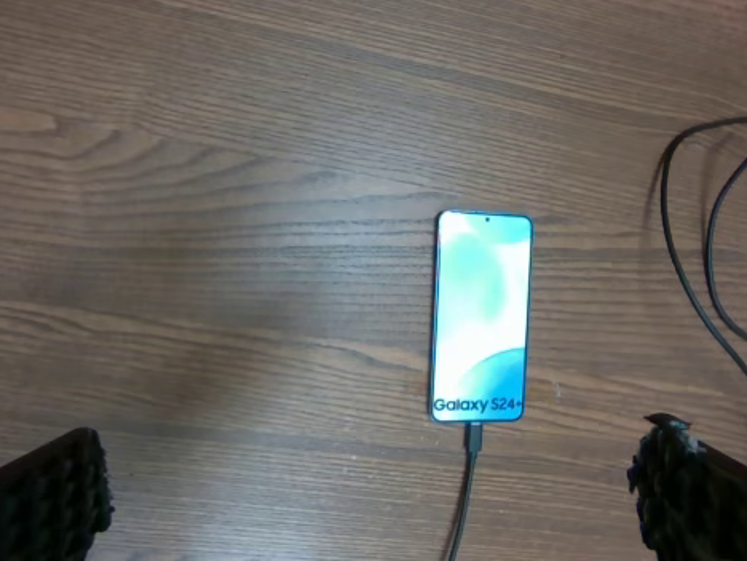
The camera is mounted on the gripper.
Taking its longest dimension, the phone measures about 155 millimeters.
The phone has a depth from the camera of 386 millimeters.
